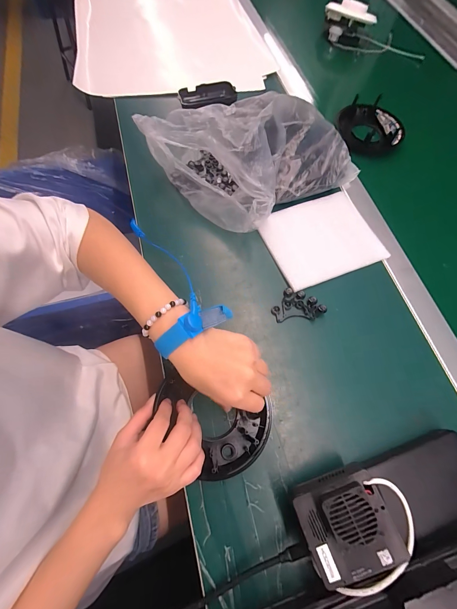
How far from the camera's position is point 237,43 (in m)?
0.68

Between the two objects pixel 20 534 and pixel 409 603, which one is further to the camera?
pixel 20 534

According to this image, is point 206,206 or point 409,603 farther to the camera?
point 206,206

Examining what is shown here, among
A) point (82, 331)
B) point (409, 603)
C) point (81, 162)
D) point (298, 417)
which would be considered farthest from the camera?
point (81, 162)

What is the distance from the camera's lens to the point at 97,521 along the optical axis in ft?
0.82

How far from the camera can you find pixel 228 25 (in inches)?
26.70

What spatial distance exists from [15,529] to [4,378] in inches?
5.54

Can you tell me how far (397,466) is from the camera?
11.10 inches

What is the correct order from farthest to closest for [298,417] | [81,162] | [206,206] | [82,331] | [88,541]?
[81,162] > [82,331] > [206,206] > [298,417] > [88,541]

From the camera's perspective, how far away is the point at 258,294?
378 millimetres

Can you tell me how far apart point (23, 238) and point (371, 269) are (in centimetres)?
42.9

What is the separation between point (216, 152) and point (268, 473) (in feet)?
1.35

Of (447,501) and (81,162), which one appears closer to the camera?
(447,501)

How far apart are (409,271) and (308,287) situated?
0.16 m

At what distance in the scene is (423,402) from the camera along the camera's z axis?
0.33 meters

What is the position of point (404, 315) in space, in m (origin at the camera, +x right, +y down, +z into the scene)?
(0.247, 0.016, 0.377)

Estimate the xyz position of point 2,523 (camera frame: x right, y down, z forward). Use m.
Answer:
(-0.202, 0.196, 0.241)

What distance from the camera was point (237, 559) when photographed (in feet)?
0.88

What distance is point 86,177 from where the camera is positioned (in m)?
0.69

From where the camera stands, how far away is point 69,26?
1.58 m

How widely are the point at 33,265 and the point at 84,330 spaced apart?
0.37 m

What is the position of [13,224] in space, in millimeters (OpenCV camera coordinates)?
(-188, -70, 236)

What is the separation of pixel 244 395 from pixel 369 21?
0.89 m
